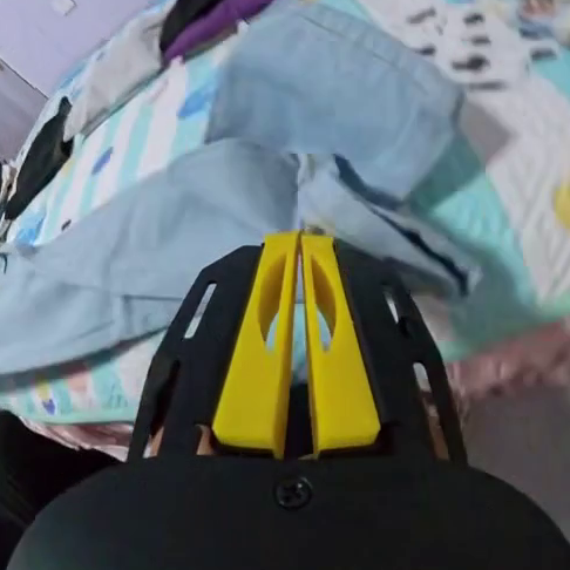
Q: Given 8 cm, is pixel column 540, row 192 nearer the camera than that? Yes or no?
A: no
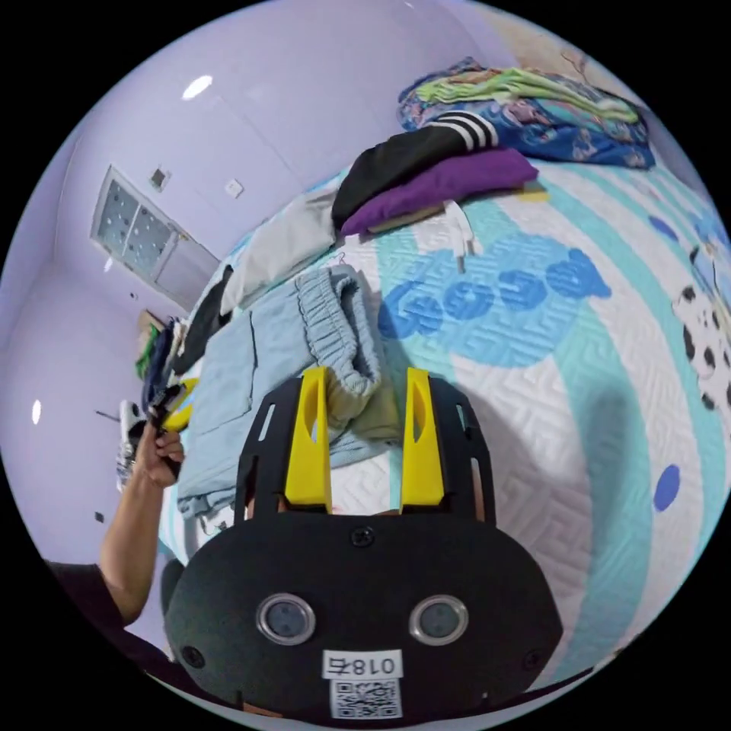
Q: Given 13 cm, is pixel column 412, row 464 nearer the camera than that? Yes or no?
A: yes
